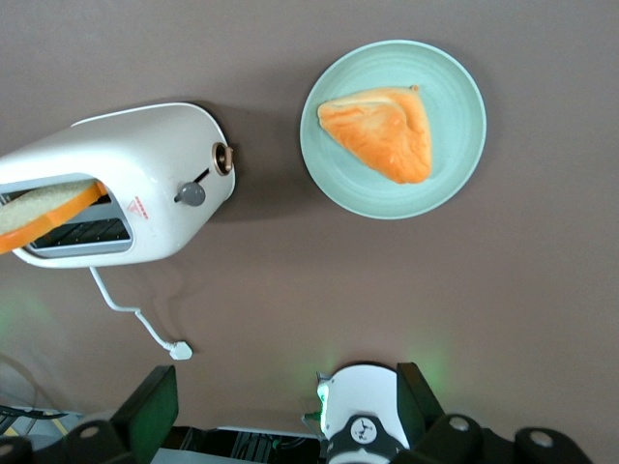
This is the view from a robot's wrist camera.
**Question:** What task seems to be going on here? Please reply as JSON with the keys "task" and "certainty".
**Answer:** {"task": "handling bread with a toaster and a plate, perhaps making toast", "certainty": "moderate, since nothing is seen being moved"}

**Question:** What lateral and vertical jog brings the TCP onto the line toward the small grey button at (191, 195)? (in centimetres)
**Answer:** 10.5 cm to the left, 6.3 cm up

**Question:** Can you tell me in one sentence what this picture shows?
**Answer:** A brownish-grey tabletop seen from above holds a white toaster with a slice of bread sticking out and a pale green plate with a golden-brown piece of bread or pastry on it, with dark gripper fingers and part of a white device at the bottom edge.

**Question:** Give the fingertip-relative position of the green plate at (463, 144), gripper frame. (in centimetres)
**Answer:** 17.5 cm to the right, 11.7 cm up, 27.4 cm forward

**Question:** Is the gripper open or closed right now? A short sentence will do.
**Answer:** The gripper is open, with its two dark fingers spread apart.

